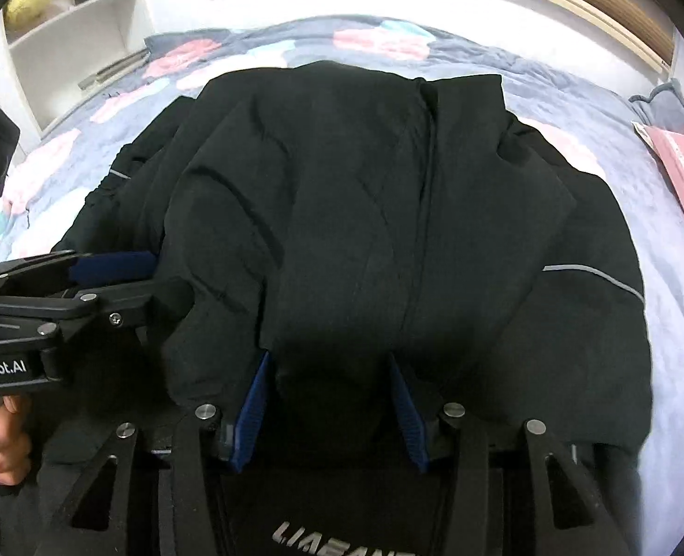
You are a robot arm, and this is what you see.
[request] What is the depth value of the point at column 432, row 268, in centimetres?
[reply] Approximately 11.4 centimetres
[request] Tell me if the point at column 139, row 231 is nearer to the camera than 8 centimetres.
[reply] No
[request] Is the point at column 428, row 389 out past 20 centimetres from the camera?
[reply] No
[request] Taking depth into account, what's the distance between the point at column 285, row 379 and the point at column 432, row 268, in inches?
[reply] Approximately 2.9 inches
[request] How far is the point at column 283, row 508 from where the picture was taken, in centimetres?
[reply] Approximately 8.7 centimetres
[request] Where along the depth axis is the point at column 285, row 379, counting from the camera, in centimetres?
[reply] Approximately 10.7 centimetres
